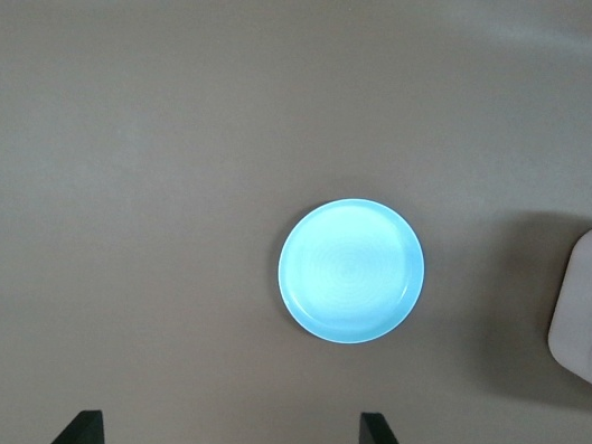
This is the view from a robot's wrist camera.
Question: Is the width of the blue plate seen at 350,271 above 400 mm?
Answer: No

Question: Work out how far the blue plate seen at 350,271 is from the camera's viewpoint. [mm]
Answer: 561

